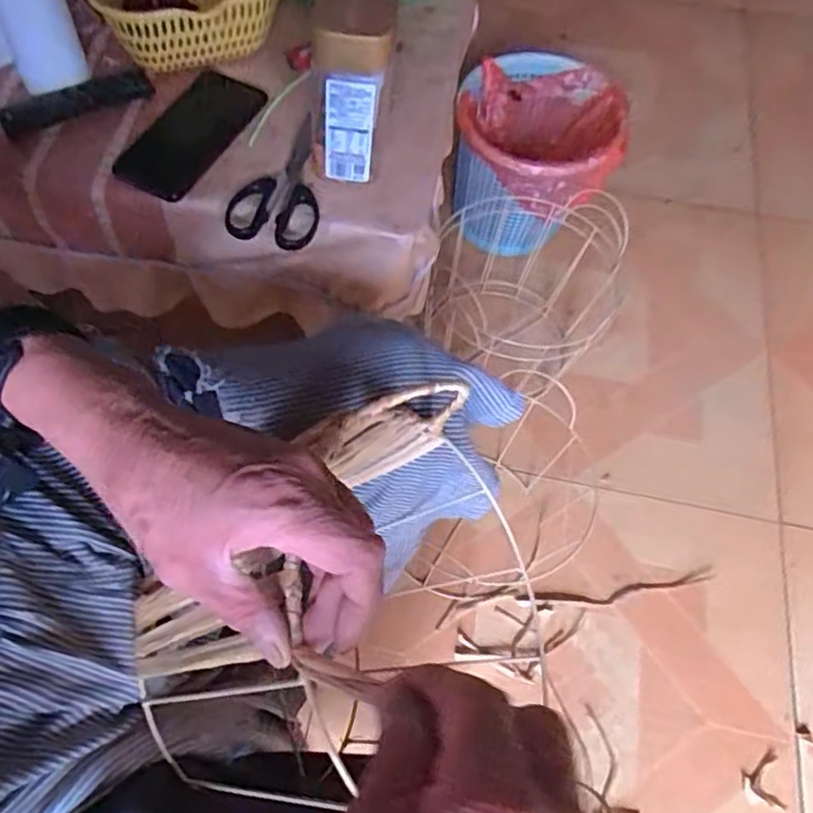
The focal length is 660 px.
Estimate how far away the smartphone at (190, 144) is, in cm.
64.7
